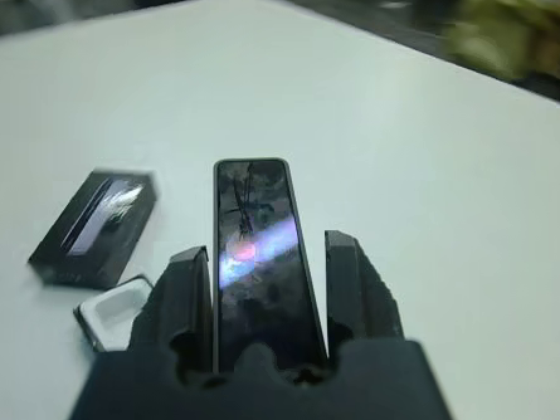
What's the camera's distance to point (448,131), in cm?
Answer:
43.8 cm
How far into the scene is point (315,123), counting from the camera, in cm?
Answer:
44.3 cm
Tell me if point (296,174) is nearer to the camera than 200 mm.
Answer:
no
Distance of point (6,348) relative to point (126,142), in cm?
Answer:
24.4 cm
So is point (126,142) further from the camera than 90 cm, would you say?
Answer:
no
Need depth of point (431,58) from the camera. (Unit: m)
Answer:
0.602 m
